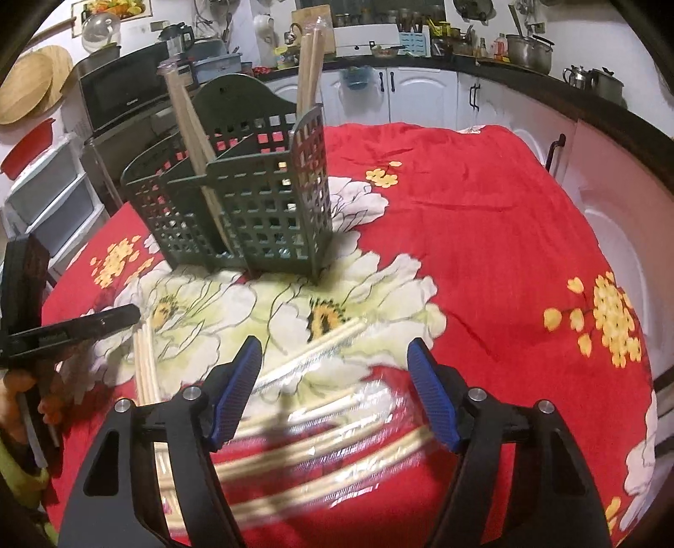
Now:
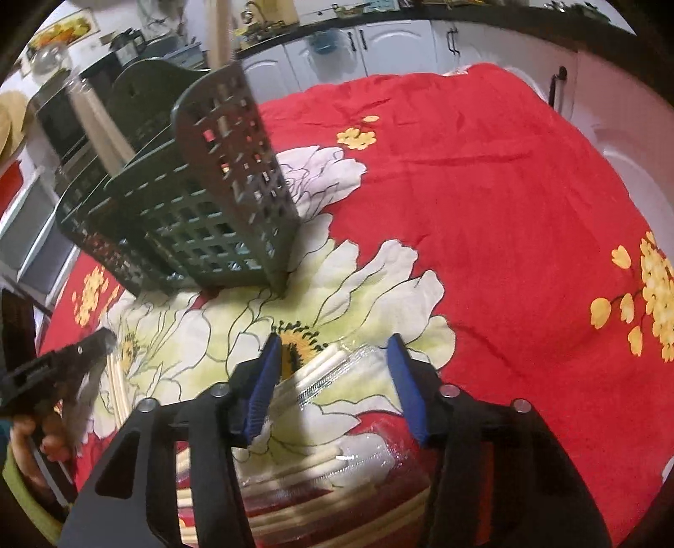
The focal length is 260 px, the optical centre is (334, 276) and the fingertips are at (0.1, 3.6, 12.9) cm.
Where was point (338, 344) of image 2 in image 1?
[359, 318]
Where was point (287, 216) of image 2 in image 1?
[327, 227]
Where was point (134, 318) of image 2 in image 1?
[175, 284]
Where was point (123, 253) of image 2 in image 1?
[183, 226]
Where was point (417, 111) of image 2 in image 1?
[433, 162]
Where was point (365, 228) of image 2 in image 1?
[385, 244]
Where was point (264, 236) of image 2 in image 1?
[315, 236]
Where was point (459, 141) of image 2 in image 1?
[462, 192]
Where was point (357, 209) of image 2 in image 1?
[380, 231]
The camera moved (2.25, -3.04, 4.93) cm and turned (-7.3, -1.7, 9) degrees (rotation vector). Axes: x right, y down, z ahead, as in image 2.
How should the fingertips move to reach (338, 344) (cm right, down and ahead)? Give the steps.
Match in image 1: (359, 318)
Lens distortion: small
Corrected for the turn = (359, 318) rotated by (7.3, 1.7, -9) degrees = (370, 280)
Shift in y = 280 - 344 = -64 px
Pixels from centre = 280 - 276 = 4 px
Depth = (focal length * move down - pixels from centre * move ahead) / shift = (260 * (-3.04) - 4 * 4.93) / (-64) = (-790.4 - 19.72) / (-64) = -810.12 / (-64) = 12.7 cm
Right of the camera = (x - centre x) * depth / focal length = (338 - 334) * 12.7 / 260 = 0.2 cm
Down from the camera = (y - centre y) * depth / focal length = (344 - 276) * 12.7 / 260 = 3.3 cm
From the fingertips = (right, down, depth) - fingertips = (0.2, 3.3, 12.7) - (0.1, 3.6, 12.9) = (0.1, -0.3, -0.2) cm
Would closing now pinch that exact spot? yes
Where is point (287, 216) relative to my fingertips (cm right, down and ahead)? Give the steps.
Match in image 1: (327, 227)
Lens distortion: small
Corrected for the turn = (327, 227) rotated by (7.3, 1.7, -9) degrees = (324, 193)
Shift in x = 324 - 287 = 37 px
Pixels from centre = 324 - 334 = -10 px
Depth = (focal length * move right - pixels from centre * move ahead) / shift = (260 * 2.25 - (-10) * 4.93) / 37 = (585 - (-49.3)) / 37 = 634.3 / 37 = 17.1 cm
Right of the camera: about -3.2 cm
Down from the camera: about -4.1 cm
From the fingertips = (right, down, depth) - fingertips = (-3.2, -4.1, 17.1) - (0.1, 3.6, 12.9) = (-3.3, -7.7, 4.2) cm
Would closing now pinch that exact spot? no
